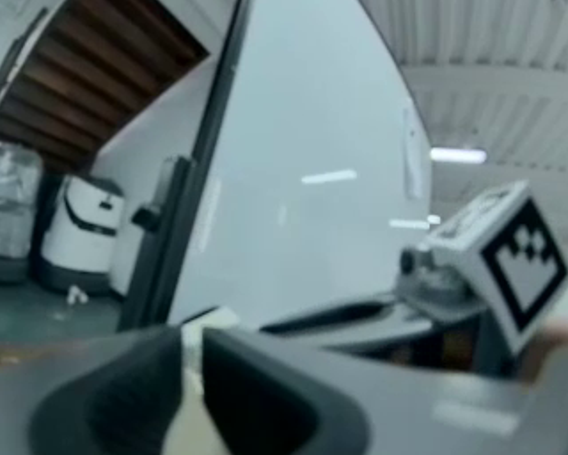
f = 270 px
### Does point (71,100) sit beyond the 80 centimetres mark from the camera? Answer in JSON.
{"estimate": true}

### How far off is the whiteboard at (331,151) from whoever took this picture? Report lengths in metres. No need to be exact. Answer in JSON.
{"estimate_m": 0.42}

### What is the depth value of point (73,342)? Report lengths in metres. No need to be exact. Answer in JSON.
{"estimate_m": 1.18}

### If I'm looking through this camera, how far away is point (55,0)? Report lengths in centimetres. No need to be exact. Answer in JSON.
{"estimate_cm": 123}

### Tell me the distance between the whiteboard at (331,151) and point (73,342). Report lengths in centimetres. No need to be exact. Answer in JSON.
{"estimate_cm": 167}

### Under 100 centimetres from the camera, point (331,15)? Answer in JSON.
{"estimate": true}

